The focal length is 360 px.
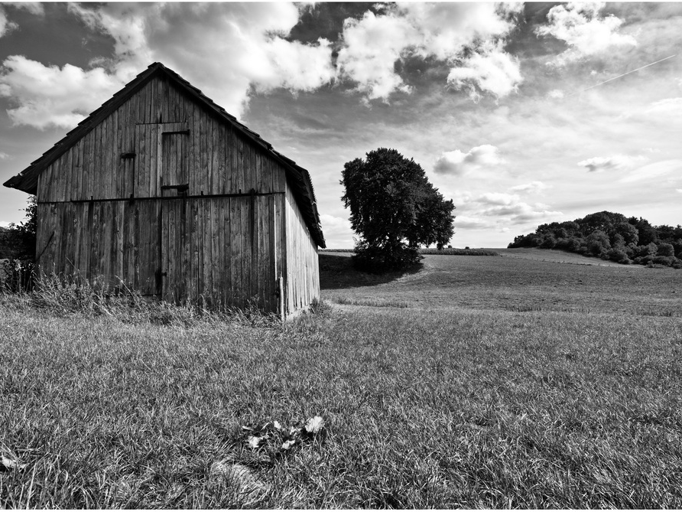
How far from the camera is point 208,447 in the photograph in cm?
257

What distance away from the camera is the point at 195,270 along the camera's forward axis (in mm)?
9945

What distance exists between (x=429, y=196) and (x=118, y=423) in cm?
3866

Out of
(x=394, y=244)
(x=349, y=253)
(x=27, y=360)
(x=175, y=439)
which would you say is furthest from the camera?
(x=349, y=253)

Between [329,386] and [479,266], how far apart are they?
41808mm

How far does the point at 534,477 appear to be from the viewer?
2359 mm

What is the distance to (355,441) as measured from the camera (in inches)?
109

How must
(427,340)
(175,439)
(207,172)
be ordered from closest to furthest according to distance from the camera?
(175,439), (427,340), (207,172)

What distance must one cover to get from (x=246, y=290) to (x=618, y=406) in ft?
26.7

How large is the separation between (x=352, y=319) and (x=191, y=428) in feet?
26.6

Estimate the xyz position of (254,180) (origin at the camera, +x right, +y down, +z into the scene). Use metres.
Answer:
(-2.37, -2.05, 9.95)

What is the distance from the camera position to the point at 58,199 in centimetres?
1047

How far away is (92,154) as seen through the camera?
1043cm

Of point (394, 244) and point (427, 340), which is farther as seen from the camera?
point (394, 244)

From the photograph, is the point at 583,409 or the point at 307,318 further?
the point at 307,318

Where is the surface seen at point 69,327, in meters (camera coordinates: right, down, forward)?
(-4.74, 1.24, 6.40)

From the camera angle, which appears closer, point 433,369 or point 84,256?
point 433,369

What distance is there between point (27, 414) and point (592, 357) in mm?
7469

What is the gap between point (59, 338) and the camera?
17.9 ft

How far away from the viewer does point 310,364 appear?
506cm

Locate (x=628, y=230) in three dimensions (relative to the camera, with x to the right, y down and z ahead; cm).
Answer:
(6171, -538, 7651)

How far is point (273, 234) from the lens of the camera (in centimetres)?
970

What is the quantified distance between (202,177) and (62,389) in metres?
7.52
